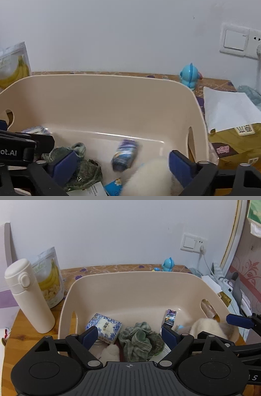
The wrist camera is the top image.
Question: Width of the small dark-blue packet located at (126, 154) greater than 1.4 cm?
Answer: yes

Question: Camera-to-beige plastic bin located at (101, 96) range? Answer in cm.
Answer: About 30.7 cm.

